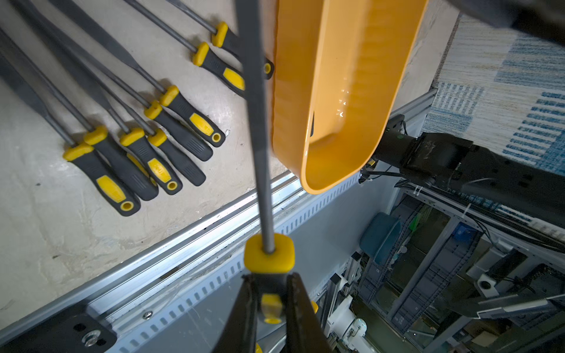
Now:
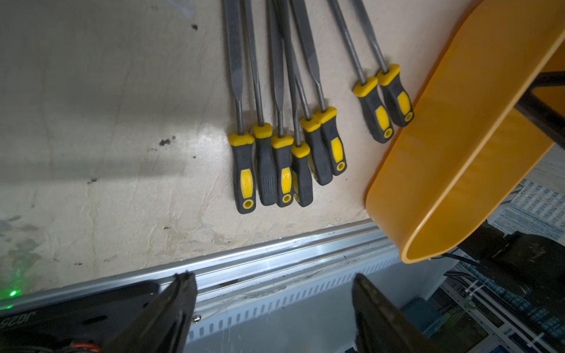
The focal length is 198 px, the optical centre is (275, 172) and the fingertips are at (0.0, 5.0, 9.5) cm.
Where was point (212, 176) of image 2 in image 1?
[75, 193]
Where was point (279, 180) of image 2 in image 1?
[151, 172]
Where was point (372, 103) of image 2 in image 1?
[215, 68]
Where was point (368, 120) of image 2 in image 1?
[226, 84]
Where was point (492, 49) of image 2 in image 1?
out of view
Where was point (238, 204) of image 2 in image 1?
[117, 209]
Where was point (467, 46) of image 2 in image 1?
out of view
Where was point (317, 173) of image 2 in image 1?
[192, 152]
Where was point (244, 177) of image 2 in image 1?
[105, 184]
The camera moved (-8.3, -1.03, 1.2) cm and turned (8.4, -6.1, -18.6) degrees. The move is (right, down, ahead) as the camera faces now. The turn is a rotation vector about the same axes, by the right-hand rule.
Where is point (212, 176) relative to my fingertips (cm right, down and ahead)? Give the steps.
In image 1: (75, 193)
Lens distortion: small
Corrected for the turn = (75, 193) rotated by (-8.4, 6.1, 18.6) degrees = (112, 162)
Parallax in x = 112 - 212 = -100 px
Pixels from centre = 112 - 275 = -163 px
Depth = (focal length * move right - pixels from centre * move ahead) / parallax = (198 * (-8.3) - (-163) * 1.2) / (-100) = (-1643.4 - (-195.6)) / (-100) = -1447.8 / (-100) = 14.5 cm
Right of the camera = (x - centre x) * depth / focal length = (212 - 275) * 14.5 / 198 = -4.6 cm
Down from the camera = (y - centre y) * depth / focal length = (176 - 172) * 14.5 / 198 = 0.3 cm
Offset = (right, down, depth) - fingertips = (-4.6, 0.3, 14.5) - (0.0, 5.0, 9.5) = (-4.6, -4.7, 5.0) cm
If I closed now, would that point be between the fingertips? no
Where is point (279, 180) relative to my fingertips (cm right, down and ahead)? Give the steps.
In image 1: (151, 172)
Lens distortion: small
Corrected for the turn = (151, 172) rotated by (-8.4, 6.1, 18.6) degrees = (180, 166)
Parallax in x = 180 - 279 = -99 px
Pixels from centre = 180 - 275 = -95 px
Depth = (focal length * move right - pixels from centre * move ahead) / parallax = (198 * (-8.3) - (-95) * 1.2) / (-99) = (-1643.4 - (-114)) / (-99) = -1529.4 / (-99) = 15.4 cm
Right of the camera = (x - centre x) * depth / focal length = (279 - 275) * 15.4 / 198 = 0.3 cm
Down from the camera = (y - centre y) * depth / focal length = (180 - 172) * 15.4 / 198 = 0.6 cm
Offset = (right, down, depth) - fingertips = (0.3, 0.6, 15.4) - (0.0, 5.0, 9.5) = (0.3, -4.4, 5.9) cm
If I closed now, would that point be between the fingertips? no
